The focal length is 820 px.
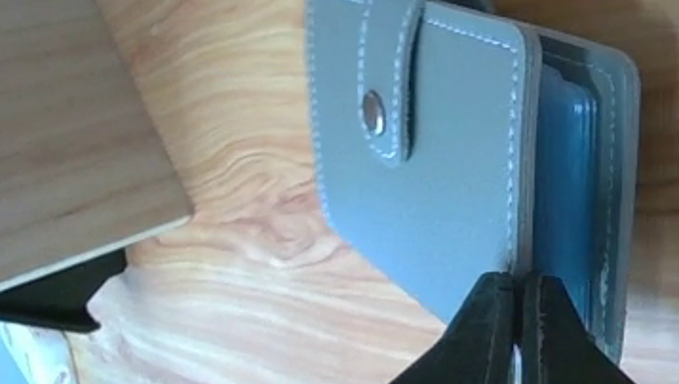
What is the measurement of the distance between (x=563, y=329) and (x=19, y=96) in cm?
30.9

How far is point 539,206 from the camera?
0.479 feet

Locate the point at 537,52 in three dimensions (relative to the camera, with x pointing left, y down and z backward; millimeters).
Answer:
(-33, -24, -134)

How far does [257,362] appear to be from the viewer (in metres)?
0.379

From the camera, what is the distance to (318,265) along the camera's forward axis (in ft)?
0.965

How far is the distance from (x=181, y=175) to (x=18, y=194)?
62 mm

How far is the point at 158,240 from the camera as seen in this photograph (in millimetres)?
436

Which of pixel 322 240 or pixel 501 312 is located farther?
pixel 322 240

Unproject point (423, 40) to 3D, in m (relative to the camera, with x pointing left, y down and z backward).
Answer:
(-0.017, -0.030, -0.161)

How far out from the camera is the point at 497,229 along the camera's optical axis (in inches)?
5.77

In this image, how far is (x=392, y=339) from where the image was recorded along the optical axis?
26.7 centimetres

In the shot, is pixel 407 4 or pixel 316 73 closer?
pixel 407 4

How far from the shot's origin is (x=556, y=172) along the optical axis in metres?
0.141

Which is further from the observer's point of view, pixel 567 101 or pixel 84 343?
pixel 84 343

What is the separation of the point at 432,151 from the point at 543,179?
0.093 feet

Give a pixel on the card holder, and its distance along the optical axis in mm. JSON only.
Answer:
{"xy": [451, 168], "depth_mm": 160}

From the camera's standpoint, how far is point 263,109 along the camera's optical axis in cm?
28.9

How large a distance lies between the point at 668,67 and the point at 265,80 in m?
0.162
